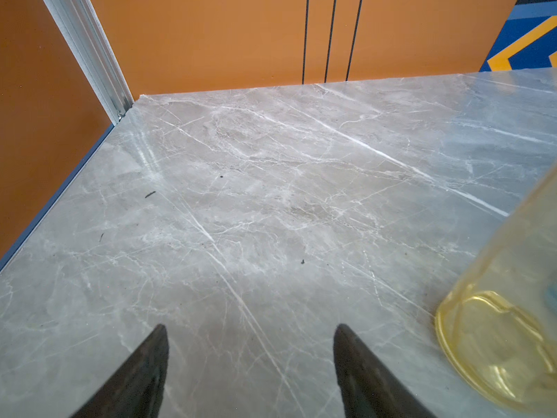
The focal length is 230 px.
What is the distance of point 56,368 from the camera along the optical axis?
141 millimetres

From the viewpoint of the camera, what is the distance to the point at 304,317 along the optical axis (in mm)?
164

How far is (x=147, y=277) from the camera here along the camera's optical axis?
18.0cm

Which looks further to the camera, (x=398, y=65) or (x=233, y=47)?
(x=398, y=65)

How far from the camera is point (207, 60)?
38.0 cm

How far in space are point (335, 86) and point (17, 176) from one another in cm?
44.5

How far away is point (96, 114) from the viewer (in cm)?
36.8

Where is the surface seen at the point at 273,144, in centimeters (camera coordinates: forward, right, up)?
(28.7, -0.8, 7.4)

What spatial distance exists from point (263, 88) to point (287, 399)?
1.255ft

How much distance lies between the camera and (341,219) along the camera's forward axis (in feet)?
0.704

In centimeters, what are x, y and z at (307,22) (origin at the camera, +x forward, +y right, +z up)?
(35.1, 4.2, 26.1)

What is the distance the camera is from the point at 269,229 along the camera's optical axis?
209mm

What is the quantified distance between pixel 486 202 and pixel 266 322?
0.212 metres

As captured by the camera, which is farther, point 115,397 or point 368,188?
point 368,188

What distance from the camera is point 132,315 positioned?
162 mm

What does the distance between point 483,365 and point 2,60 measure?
490mm

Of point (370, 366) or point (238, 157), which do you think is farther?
point (238, 157)
